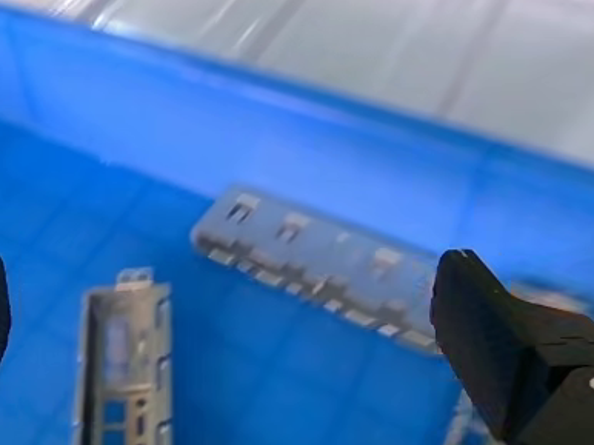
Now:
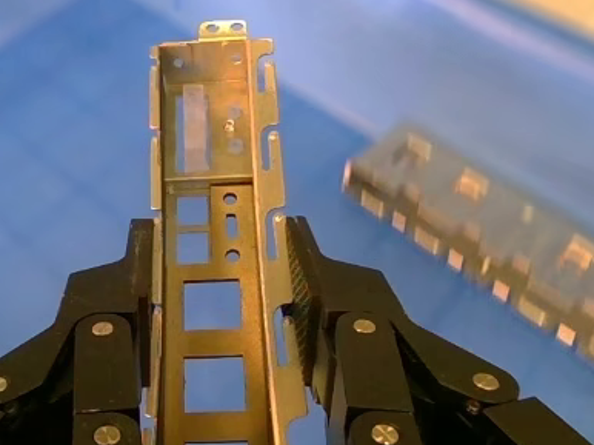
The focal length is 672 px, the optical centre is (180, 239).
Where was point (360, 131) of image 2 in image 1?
[202, 195]
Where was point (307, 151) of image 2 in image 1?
[163, 222]
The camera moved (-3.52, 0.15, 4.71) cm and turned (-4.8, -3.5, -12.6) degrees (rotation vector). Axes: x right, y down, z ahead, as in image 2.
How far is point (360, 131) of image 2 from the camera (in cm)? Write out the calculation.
Same point in image 1: (202, 195)
Lens distortion: small
Without the rotation = (202, 195) rotated by (4.8, 3.5, 12.6) degrees = (259, 149)
Shift in x = 259 − 360 = -101 px
Pixels from centre = 259 − 180 = 79 px
Depth = (focal length × move right − pixels from centre × move ahead) ÷ shift = (672 × (-3.52) − 79 × 4.71) ÷ (-101) = (-2365.44 − 372.09) ÷ (-101) = -2737.53 ÷ (-101) = 27.1 cm
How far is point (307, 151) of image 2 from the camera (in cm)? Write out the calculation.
Same point in image 1: (163, 222)
Lens distortion: small
Without the rotation = (163, 222) rotated by (4.8, 3.5, 12.6) degrees = (214, 167)
Shift in x = 214 − 307 = -93 px
Pixels from centre = 214 − 180 = 34 px
Depth = (focal length × move right − pixels from centre × move ahead) ÷ shift = (672 × (-3.52) − 34 × 4.71) ÷ (-93) = (-2365.44 − 160.14) ÷ (-93) = -2525.58 ÷ (-93) = 27.2 cm
